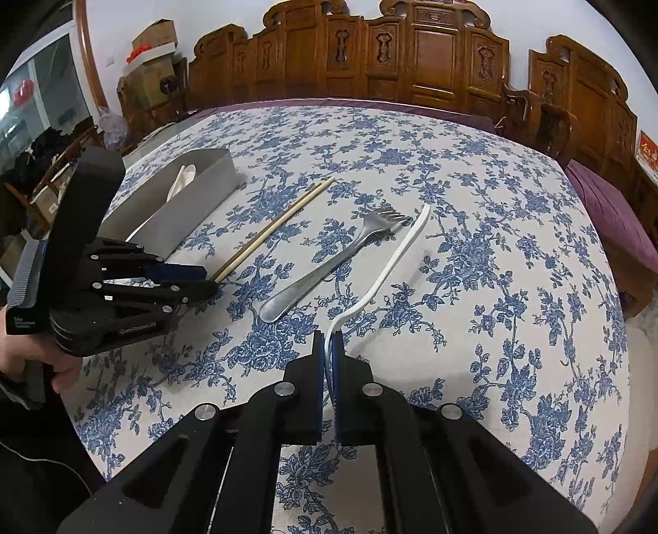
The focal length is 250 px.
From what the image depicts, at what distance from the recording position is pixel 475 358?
15.6cm

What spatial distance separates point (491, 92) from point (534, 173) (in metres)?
0.818

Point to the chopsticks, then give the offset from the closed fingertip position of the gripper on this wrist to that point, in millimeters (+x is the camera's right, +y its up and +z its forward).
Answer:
(278, 221), offset (-53, 96, 130)

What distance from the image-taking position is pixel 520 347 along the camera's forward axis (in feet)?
0.503

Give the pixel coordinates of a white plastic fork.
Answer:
(402, 250)

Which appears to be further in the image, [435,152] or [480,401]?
[435,152]

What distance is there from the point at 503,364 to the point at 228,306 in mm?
229

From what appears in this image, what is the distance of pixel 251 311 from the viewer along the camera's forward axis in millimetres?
200

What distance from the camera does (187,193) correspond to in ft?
0.820

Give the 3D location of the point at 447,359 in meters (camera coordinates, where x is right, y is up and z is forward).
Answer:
(0.085, -0.059, 0.159)

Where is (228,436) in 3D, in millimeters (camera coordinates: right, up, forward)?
(-32, -51, 65)

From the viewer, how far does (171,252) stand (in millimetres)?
255

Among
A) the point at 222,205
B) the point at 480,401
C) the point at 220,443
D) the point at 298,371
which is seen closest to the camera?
the point at 220,443

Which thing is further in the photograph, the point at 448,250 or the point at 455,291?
the point at 448,250

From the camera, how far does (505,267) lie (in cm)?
20.2

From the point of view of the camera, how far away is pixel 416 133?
0.407 m

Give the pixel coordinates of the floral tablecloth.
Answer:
(494, 266)

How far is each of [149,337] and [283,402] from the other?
112 millimetres

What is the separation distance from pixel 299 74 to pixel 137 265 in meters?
1.419

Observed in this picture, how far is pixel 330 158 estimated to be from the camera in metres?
0.350
